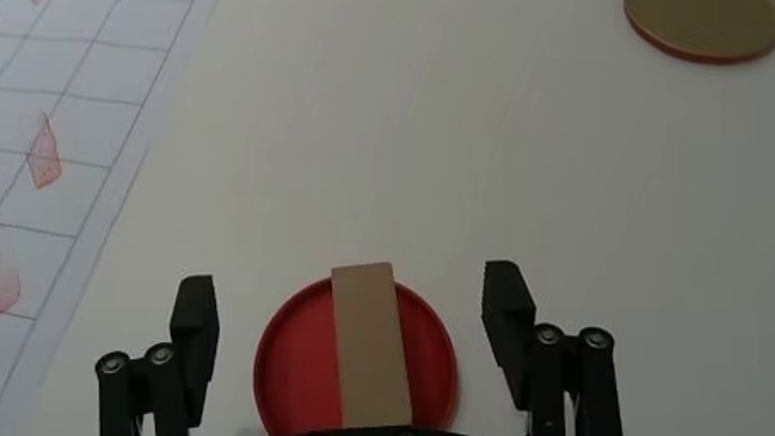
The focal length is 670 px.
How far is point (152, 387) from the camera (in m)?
0.14
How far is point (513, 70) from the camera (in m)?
0.28
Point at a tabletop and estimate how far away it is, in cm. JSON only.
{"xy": [470, 50], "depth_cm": 28.9}
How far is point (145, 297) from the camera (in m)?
0.24
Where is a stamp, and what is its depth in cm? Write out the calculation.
Position in the image: (368, 349)
Edge pixels: (338, 348), (402, 342)
Span in pixels = sqrt((402 - 338)^2 + (348 - 342)^2) = 64 px
Real span: about 1.8 cm
Distance = focal length * real span / span in pixels = 670 * 1.8 / 64 = 18.8 cm
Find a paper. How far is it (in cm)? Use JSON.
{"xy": [96, 34], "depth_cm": 31.9}
